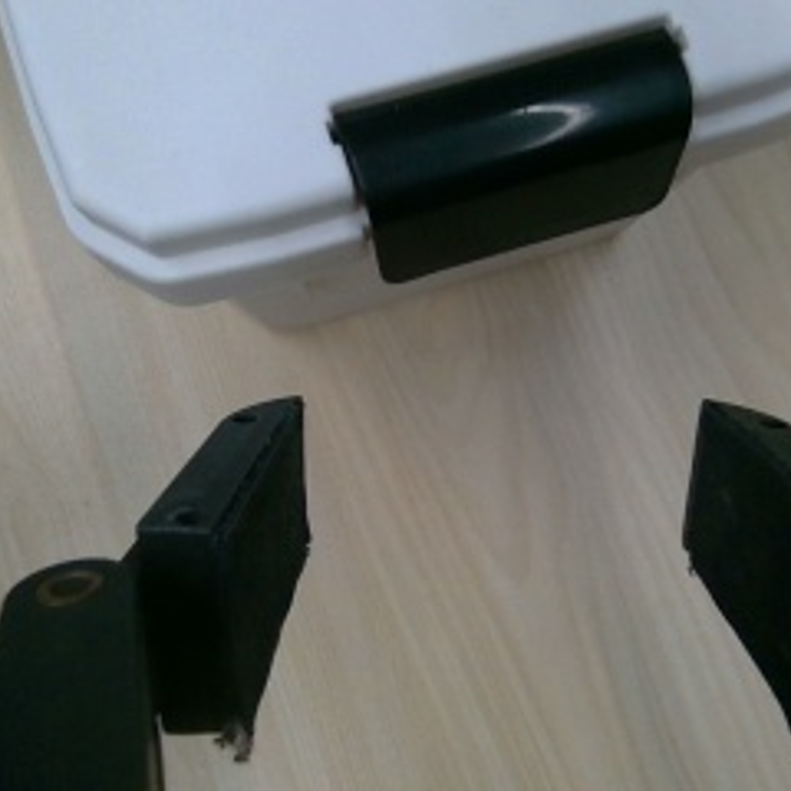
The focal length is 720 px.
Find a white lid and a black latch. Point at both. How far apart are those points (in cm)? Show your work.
White lid: pixel (182, 90), depth ≈ 13.3 cm
Black latch: pixel (522, 156), depth ≈ 13.6 cm
Gap in the image plane ≈ 6.5 cm
Depth gap = 13.6 − 13.3 = 0.3 cm
Distance = √(gap in the image plane² + depth gap²) = √(6.5² + 0.3²) = 6.5 cm
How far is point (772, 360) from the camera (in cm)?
28.6
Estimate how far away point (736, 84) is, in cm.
14.0
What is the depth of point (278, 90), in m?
0.13
